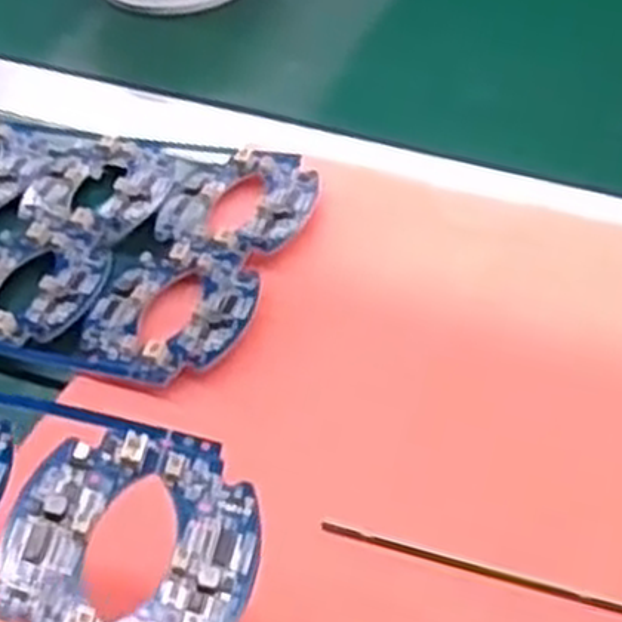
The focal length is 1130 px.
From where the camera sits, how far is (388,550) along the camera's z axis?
369 mm

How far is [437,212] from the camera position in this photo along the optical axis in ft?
1.55

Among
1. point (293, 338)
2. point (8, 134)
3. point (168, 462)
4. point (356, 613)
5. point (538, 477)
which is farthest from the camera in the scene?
point (8, 134)

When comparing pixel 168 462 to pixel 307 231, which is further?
pixel 307 231

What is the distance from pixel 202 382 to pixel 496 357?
0.364ft

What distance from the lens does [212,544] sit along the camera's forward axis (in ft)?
0.99

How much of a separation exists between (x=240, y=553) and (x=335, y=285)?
166 mm

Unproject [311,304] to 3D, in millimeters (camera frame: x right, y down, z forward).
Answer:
(0, -3, 442)

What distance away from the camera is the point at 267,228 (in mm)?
468

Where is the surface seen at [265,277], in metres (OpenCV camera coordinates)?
(-0.018, -0.013, 0.450)

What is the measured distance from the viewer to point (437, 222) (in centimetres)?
47.0

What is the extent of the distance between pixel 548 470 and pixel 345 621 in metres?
0.09

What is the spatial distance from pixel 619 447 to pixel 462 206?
0.422ft

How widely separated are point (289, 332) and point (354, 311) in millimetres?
28

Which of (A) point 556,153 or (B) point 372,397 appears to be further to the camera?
(A) point 556,153

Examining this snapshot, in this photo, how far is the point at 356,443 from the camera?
1.312 ft

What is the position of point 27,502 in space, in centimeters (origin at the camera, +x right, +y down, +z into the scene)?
(-7.6, 5.1, 30.2)

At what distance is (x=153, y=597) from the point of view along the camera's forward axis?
29.3 centimetres

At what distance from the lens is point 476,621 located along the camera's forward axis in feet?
1.15

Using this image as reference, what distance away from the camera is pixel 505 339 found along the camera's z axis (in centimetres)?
43.3

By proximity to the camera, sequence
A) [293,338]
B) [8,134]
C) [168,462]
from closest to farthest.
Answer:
[168,462] → [293,338] → [8,134]

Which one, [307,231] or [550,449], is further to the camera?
[307,231]

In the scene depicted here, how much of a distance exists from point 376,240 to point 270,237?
44mm
